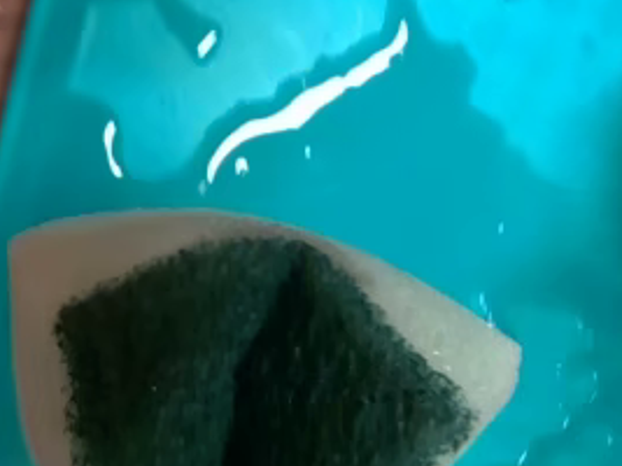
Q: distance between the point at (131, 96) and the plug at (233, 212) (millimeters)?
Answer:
I'd need a view that shows the plug, and this one doesn't.
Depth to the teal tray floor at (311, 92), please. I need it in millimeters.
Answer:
The camera is 241 millimeters from the teal tray floor at (311, 92).
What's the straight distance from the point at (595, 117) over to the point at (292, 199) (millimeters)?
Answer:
About 103 millimeters.
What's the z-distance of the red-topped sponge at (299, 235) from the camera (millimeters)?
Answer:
I can't answer that: there isn't a red-topped sponge in the photo.
